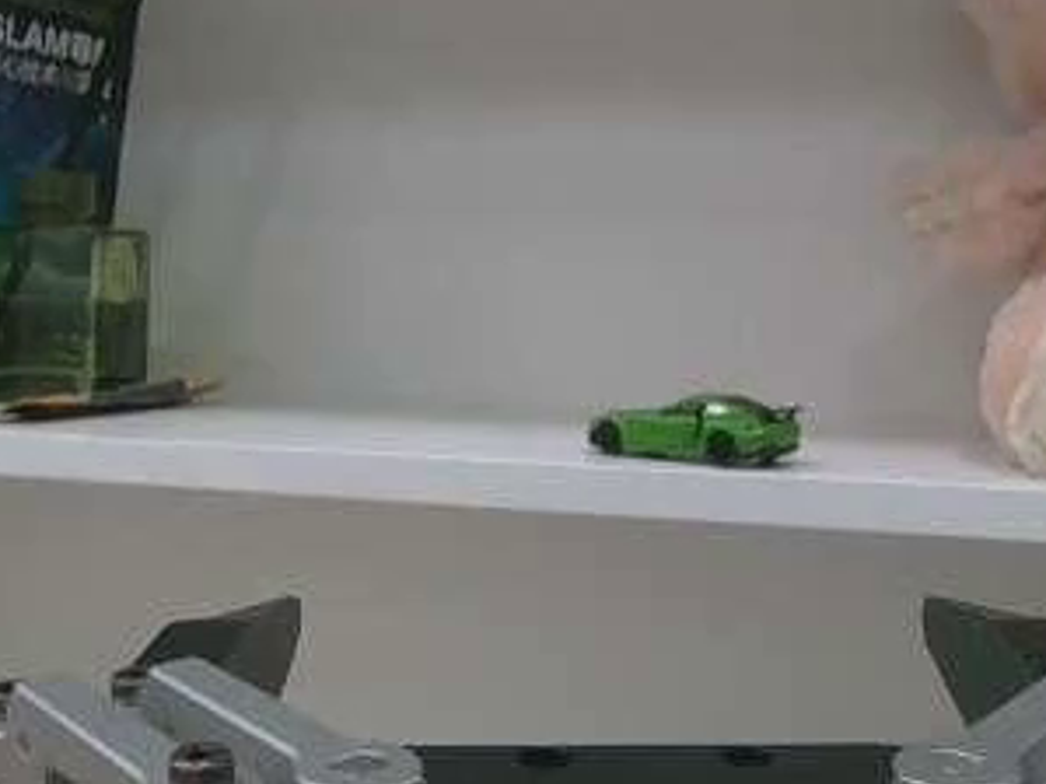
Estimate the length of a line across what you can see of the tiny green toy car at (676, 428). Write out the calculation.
Physical span: about 8.0 cm
Edges: (589, 428), (799, 428)
Span in pixels = 799 - 589 = 210 px
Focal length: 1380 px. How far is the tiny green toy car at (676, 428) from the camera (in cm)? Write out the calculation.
Depth = focal length * physical span / span in pixels = 1380 * 8.0 / 210 = 52.6 cm
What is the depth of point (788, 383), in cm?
70.7
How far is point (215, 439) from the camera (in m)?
0.560
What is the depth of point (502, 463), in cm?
50.4
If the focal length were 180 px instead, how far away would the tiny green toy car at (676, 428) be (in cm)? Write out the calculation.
Depth = focal length * physical span / span in pixels = 180 * 8.0 / 210 = 6.9 cm
